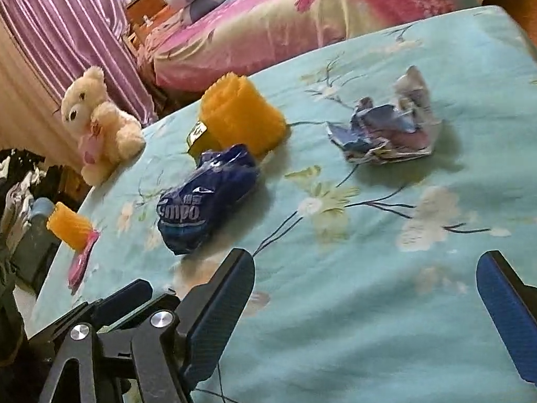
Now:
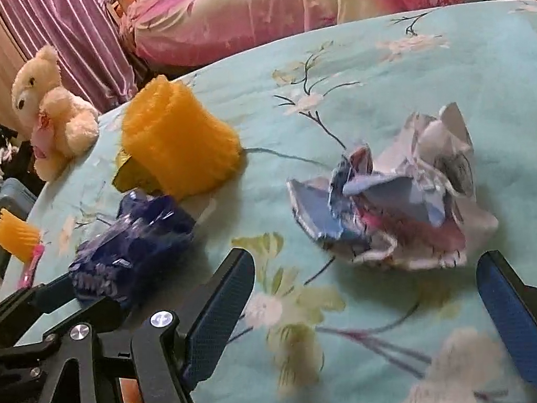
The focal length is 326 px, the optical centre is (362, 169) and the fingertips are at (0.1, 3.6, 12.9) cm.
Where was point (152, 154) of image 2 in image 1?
[224, 124]
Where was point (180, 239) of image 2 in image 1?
[251, 171]
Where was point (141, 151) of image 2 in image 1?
[216, 123]
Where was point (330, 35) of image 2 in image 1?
[341, 48]
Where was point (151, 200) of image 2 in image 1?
[227, 150]
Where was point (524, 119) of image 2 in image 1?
[471, 80]
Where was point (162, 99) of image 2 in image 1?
[233, 87]
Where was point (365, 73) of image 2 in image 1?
[369, 69]
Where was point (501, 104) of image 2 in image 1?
[457, 74]
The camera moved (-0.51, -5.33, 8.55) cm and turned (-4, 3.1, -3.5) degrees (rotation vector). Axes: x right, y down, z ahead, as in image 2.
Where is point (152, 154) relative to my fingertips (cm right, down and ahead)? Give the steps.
Match in image 1: (224, 124)
Lens distortion: large, but it has little effect on this depth
Corrected for the turn = (224, 124) rotated by (4, -3.1, 3.5) degrees = (205, 90)
Parallax in y = 90 - 154 = -64 px
Pixels from centre = 90 - 169 = -79 px
Depth = (focal length * move down - pixels from centre * move ahead) / parallax = (326 * (-5.33) - (-79) * 8.55) / (-64) = (-1737.58 - (-675.45)) / (-64) = -1062.13 / (-64) = 16.6 cm
Right of the camera ≈ -12.7 cm
Down from the camera ≈ -0.9 cm
Offset = (right, down, depth) - fingertips = (-12.7, -0.9, 16.6) - (0.1, 3.6, 12.9) = (-12.8, -4.5, 3.7) cm
Is that point where the fingertips would close? no
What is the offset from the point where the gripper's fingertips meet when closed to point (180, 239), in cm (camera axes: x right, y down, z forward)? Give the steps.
Match in image 1: (251, 171)
Lens distortion: too large to triangulate
Depth by eye ≈ 14.0 cm
Right of the camera ≈ -9.0 cm
Down from the camera ≈ 3.5 cm
Offset = (right, down, depth) - fingertips = (-9.0, 3.5, 14.0) - (0.1, 3.6, 12.9) = (-9.1, -0.1, 1.1) cm
Is that point where the fingertips would close? no
